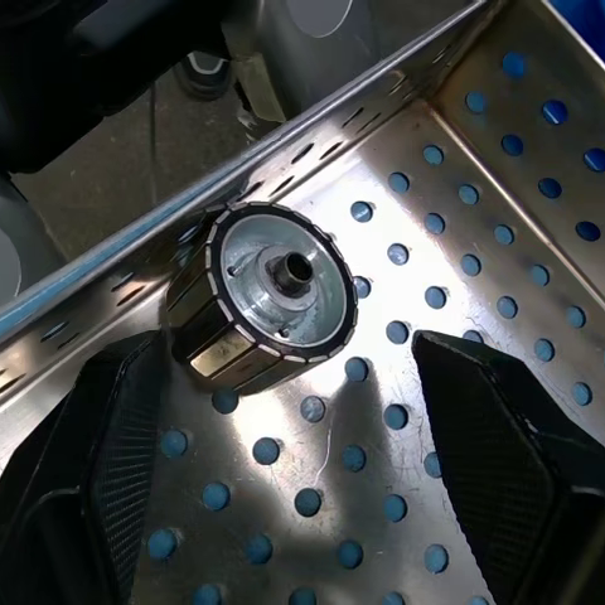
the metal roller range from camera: 9.4 centimeters
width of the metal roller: 3.4 centimeters
